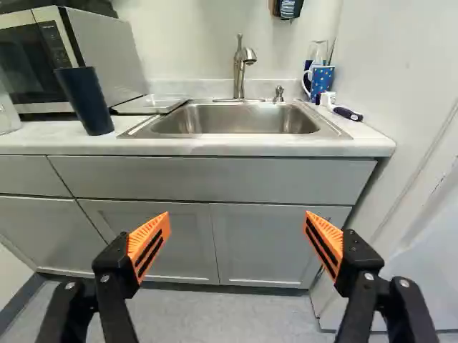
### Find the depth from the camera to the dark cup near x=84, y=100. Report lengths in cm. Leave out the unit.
40.2

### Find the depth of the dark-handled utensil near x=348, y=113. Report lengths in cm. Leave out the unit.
53.3

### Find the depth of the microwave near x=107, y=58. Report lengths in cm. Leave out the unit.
59.2

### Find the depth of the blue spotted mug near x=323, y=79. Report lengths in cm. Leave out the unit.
67.7

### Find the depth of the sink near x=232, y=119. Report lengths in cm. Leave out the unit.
78.6

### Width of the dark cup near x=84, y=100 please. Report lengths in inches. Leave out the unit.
3.1

